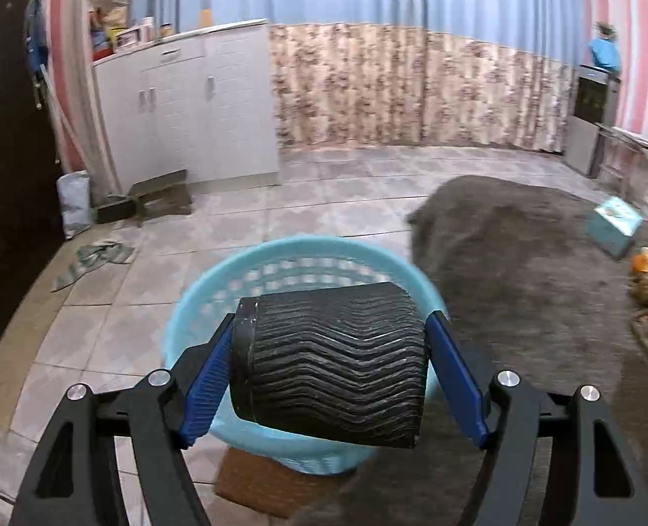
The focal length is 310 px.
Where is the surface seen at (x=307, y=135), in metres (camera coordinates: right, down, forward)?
(-0.125, -0.934, 2.140)

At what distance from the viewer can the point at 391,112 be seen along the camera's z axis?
208.0 centimetres

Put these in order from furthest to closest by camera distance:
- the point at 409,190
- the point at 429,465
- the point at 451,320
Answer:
the point at 409,190, the point at 451,320, the point at 429,465

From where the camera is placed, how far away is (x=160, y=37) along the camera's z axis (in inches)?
44.41

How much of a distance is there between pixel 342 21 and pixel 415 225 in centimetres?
188.2

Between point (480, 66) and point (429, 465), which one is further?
point (480, 66)

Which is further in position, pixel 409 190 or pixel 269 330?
pixel 409 190

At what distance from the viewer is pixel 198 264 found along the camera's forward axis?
1158mm

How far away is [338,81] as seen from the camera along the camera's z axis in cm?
190.5

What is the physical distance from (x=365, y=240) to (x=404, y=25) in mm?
1668

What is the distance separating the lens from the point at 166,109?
1314 millimetres

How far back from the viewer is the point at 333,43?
1.721m

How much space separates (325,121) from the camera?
208.6 centimetres

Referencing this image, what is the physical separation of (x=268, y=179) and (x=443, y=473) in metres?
1.686

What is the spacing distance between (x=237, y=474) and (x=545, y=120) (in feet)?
10.578

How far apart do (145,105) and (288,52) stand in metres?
1.043

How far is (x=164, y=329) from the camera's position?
35.16 inches

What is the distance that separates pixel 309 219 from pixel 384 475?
4.201ft

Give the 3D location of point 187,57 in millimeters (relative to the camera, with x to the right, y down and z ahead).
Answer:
(-689, -998, 1166)

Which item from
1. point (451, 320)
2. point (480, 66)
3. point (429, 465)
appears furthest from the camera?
point (480, 66)

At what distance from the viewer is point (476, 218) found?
0.384 metres

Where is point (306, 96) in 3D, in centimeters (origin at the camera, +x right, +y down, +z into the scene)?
(-13.3, -117.2, 195.5)

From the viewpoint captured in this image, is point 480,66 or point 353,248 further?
point 480,66
